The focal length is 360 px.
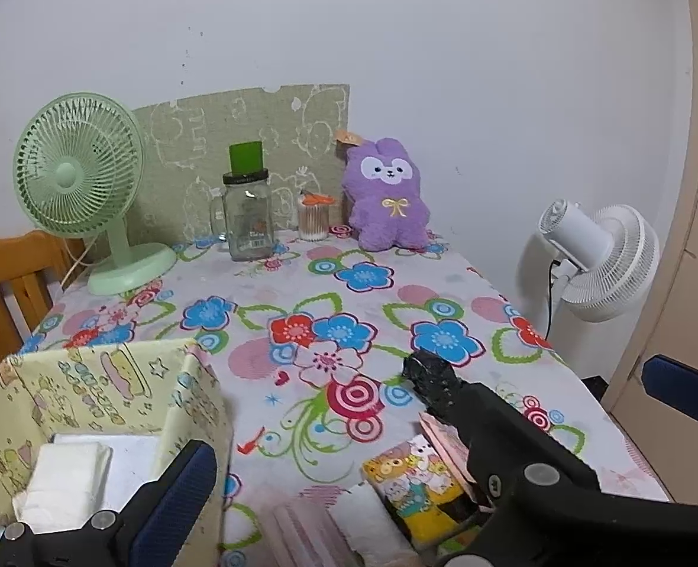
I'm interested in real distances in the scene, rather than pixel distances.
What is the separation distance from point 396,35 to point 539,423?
2.194 feet

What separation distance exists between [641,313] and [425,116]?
1.019 m

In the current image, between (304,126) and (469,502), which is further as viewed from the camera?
(304,126)

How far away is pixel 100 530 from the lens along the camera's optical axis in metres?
0.054

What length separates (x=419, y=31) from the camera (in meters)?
0.567

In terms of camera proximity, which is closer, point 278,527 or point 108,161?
point 278,527

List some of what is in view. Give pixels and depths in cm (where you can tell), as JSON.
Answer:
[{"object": "white folded cloth", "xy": [67, 478], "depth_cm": 17.8}, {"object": "purple plush toy", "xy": [386, 194], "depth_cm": 58.4}, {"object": "glass jar", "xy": [250, 212]}, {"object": "green fan", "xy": [78, 188], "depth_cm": 37.7}, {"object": "yellow cloth box", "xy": [78, 401], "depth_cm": 21.8}]

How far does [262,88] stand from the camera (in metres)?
0.579

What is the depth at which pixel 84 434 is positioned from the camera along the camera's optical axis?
0.231 metres

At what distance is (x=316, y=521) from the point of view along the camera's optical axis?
184mm

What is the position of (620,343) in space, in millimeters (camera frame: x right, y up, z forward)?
(1027, -183, 1085)

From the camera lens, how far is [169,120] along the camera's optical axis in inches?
22.20

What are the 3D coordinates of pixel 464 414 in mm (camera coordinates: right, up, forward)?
(32, -36, 93)

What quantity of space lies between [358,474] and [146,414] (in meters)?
0.166

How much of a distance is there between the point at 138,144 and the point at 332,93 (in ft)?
1.158

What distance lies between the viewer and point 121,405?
0.738 feet

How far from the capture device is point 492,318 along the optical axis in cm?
41.8

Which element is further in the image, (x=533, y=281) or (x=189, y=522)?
(x=533, y=281)
